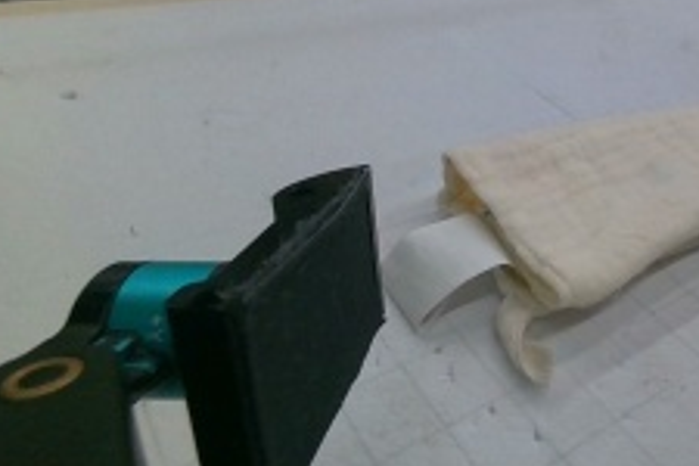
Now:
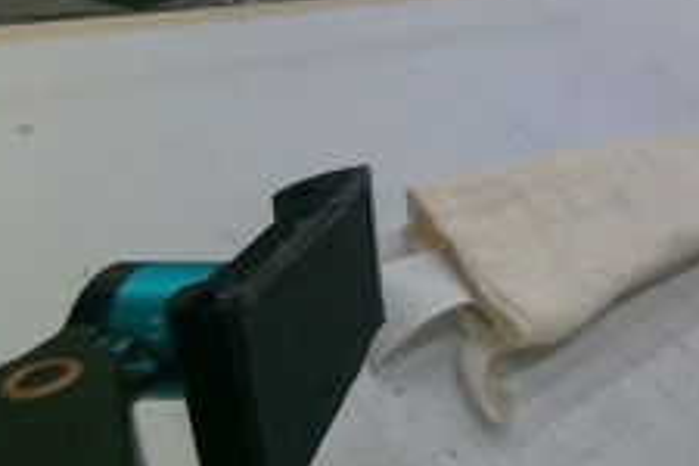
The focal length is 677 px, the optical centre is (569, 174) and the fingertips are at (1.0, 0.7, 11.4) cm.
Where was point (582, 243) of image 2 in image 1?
[617, 210]
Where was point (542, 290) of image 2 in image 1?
[578, 254]
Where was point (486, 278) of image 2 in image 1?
[523, 240]
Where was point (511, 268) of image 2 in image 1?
[547, 232]
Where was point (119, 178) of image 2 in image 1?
[161, 144]
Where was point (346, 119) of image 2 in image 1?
[380, 90]
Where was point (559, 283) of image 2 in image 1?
[595, 248]
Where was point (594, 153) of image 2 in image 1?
[627, 124]
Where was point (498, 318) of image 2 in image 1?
[535, 280]
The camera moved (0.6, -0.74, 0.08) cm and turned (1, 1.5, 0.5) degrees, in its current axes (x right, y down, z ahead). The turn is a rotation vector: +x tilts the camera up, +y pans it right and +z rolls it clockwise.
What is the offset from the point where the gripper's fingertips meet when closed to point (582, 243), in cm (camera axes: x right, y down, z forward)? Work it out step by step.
In image 1: (617, 210)
Lens distortion: small
With the camera's turn undone = (617, 210) rotated by (-1, -1.5, -0.5) degrees = (600, 221)
Disparity in y = 221 - 243 = -22 px
Pixels from centre = 221 - 174 = 47 px
Depth = (focal length * move down - pixels from centre * move ahead) / disparity = (677 * (-0.74) - 47 * 0.08) / (-22) = (-500.98 - 3.76) / (-22) = -504.74 / (-22) = 22.9 cm
Right of the camera = (x - centre x) * depth / focal length = (582 - 569) * 22.9 / 677 = 0.4 cm
Down from the camera = (y - centre y) * depth / focal length = (243 - 174) * 22.9 / 677 = 2.3 cm
From the fingertips = (right, down, depth) - fingertips = (0.4, 2.3, 22.9) - (1.0, 0.7, 11.4) = (-0.6, 1.6, 11.5) cm
Would the fingertips close on that exact spot? no
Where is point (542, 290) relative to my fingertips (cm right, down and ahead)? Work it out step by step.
In image 1: (578, 254)
Lens distortion: small
With the camera's turn undone = (578, 254) rotated by (-1, -1.5, -0.5) degrees = (561, 266)
Disparity in y = 266 - 290 = -24 px
Pixels from centre = 266 - 174 = 92 px
Depth = (focal length * move down - pixels from centre * move ahead) / disparity = (677 * (-0.74) - 92 * 0.08) / (-24) = (-500.98 - 7.36) / (-24) = -508.34 / (-24) = 21.2 cm
Right of the camera = (x - centre x) * depth / focal length = (542 - 569) * 21.2 / 677 = -0.8 cm
Down from the camera = (y - centre y) * depth / focal length = (290 - 174) * 21.2 / 677 = 3.6 cm
From the fingertips = (right, down, depth) - fingertips = (-0.8, 3.6, 21.2) - (1.0, 0.7, 11.4) = (-1.8, 2.9, 9.8) cm
Would the fingertips close on that exact spot? no
